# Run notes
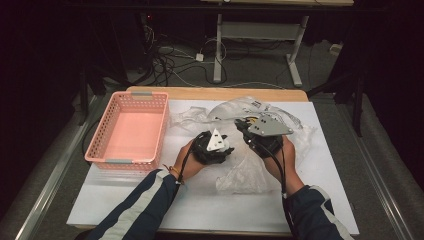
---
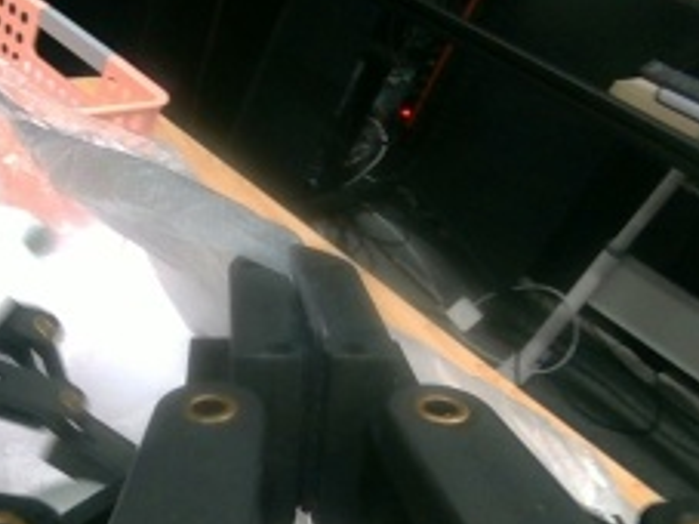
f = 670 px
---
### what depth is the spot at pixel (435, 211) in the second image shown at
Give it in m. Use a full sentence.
Relative to the camera, the spot at pixel (435, 211) in the second image shown sits at a depth of 2.04 m.

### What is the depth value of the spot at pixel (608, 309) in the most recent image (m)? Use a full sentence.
The spot at pixel (608, 309) in the most recent image sits 1.64 m from the camera.

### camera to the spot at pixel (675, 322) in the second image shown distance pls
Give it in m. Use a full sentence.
The camera is separated from the spot at pixel (675, 322) in the second image shown by 1.58 m.

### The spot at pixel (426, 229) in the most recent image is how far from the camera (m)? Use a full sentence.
From where the picture was taken, the spot at pixel (426, 229) in the most recent image is about 2.06 m away.

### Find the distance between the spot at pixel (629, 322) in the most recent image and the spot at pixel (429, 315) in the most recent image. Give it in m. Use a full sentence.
Taking depth into account, the spot at pixel (629, 322) in the most recent image and the spot at pixel (429, 315) in the most recent image are 0.46 m apart.

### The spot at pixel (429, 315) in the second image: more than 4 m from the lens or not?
nope

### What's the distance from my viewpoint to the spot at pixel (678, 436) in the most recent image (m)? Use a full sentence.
In camera coordinates, the spot at pixel (678, 436) in the most recent image has a depth of 1.81 m.

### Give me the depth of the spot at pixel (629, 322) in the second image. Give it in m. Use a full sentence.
As far as I can tell, the spot at pixel (629, 322) in the second image is 1.63 m from the camera.

